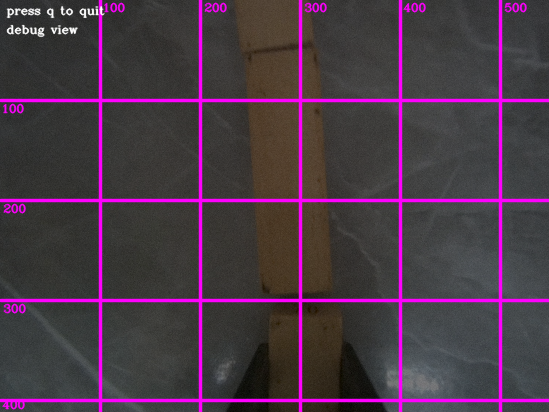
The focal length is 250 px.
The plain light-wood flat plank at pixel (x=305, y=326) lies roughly 21 millimeters from the fingertips.
